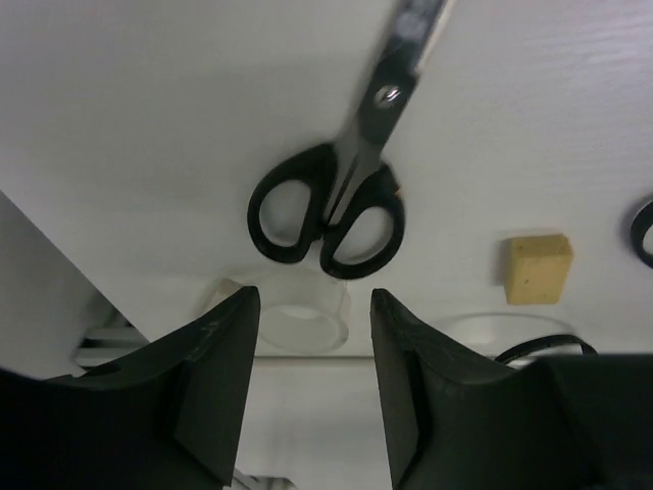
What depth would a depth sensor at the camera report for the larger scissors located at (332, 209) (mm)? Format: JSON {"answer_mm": 159}
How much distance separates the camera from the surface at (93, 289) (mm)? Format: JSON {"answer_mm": 331}
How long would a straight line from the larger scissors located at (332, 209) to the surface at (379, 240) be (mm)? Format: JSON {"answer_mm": 29}
